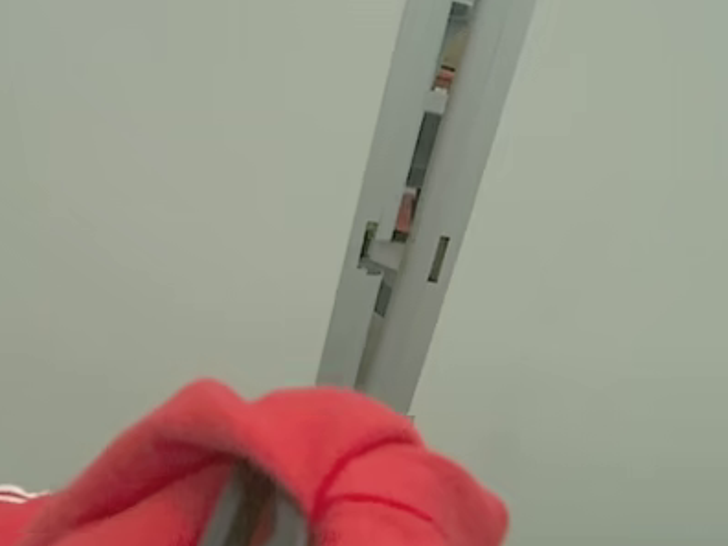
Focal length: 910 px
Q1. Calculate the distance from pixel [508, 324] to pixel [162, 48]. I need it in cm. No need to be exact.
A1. about 33cm

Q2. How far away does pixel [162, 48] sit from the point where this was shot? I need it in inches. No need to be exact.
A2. about 22in

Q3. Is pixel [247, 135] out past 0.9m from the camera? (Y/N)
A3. N

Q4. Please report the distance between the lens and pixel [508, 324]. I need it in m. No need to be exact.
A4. about 0.71m

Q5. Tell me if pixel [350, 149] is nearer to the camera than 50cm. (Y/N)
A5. N

